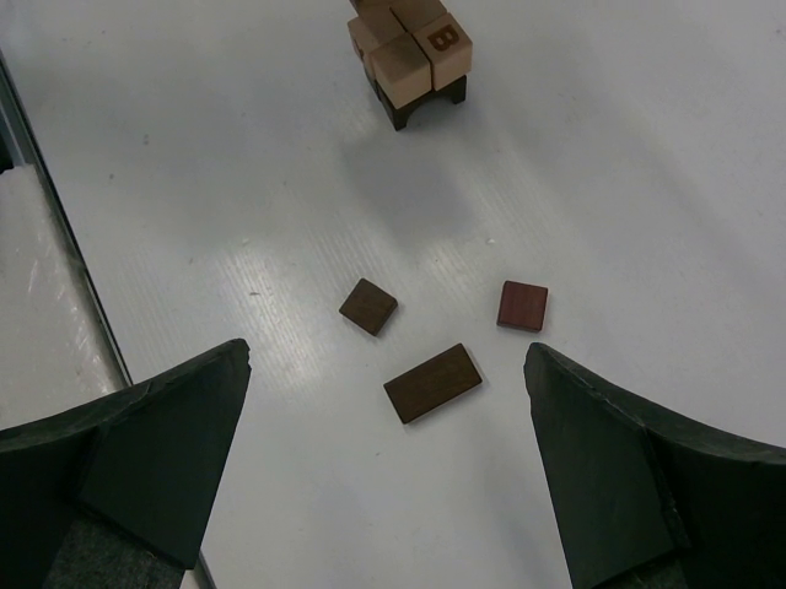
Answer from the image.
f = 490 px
(1) Starting at the middle of the photo, does the path to the small dark block seen at <522, 306> head towards or away from the right border?
A) towards
B) away from
Solution: A
(2) Scanning the image from left to right, would you reach the small dark block seen at <522, 306> after or before the gripper?
A) before
B) after
Solution: B
